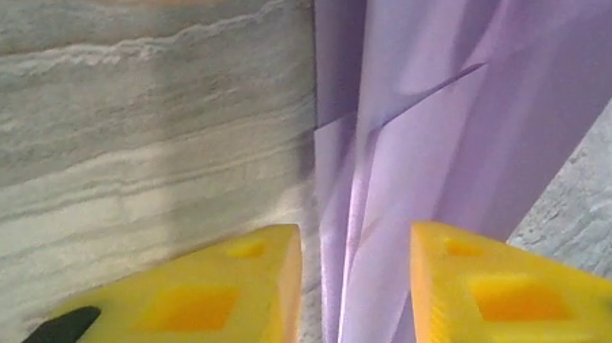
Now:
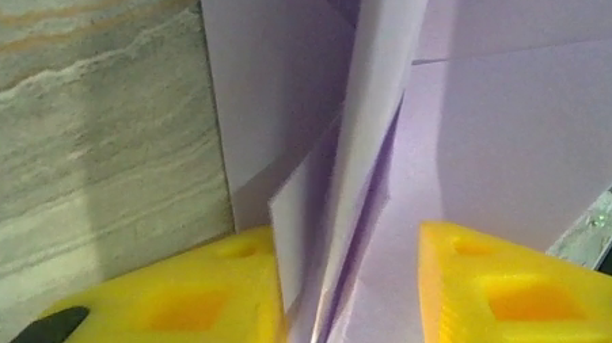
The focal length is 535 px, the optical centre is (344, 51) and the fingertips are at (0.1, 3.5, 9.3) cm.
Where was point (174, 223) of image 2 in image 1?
[274, 170]
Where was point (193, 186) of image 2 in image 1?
[291, 141]
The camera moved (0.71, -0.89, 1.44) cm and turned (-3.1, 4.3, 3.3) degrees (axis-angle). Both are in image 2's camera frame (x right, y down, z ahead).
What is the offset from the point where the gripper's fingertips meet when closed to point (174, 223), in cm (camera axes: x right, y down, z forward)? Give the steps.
In image 1: (274, 170)
Lens distortion: small
Without the rotation = (274, 170) rotated by (3.1, -4.3, -3.3) degrees = (240, 146)
Shift in y = 146 - 223 = -77 px
Pixels from centre = 146 - 51 = 95 px
Depth = (focal length * move down - pixels from centre * move ahead) / shift = (535 * (-0.89) - 95 * 1.44) / (-77) = (-476.15 - 136.8) / (-77) = -612.95 / (-77) = 8.0 cm
Right of the camera = (x - centre x) * depth / focal length = (174 - 344) * 8.0 / 535 = -2.5 cm
Down from the camera = (y - centre y) * depth / focal length = (223 - 51) * 8.0 / 535 = 2.6 cm
Offset = (right, down, depth) - fingertips = (-2.5, 2.6, 8.0) - (0.1, 3.5, 9.3) = (-2.6, -0.9, -1.3) cm
Between the fingers? maybe
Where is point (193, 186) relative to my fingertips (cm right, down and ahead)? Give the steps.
In image 1: (291, 141)
Lens distortion: small
Without the rotation = (291, 141) rotated by (3.1, -4.3, -3.3) degrees = (255, 116)
Shift in y = 116 - 186 = -70 px
Pixels from centre = 116 - 51 = 65 px
Depth = (focal length * move down - pixels from centre * move ahead) / shift = (535 * (-0.89) - 65 * 1.44) / (-70) = (-476.15 - 93.6) / (-70) = -569.75 / (-70) = 8.1 cm
Right of the camera = (x - centre x) * depth / focal length = (193 - 344) * 8.1 / 535 = -2.3 cm
Down from the camera = (y - centre y) * depth / focal length = (186 - 51) * 8.1 / 535 = 2.0 cm
Offset = (right, down, depth) - fingertips = (-2.3, 2.0, 8.1) - (0.1, 3.5, 9.3) = (-2.4, -1.5, -1.2) cm
Between the fingers? no
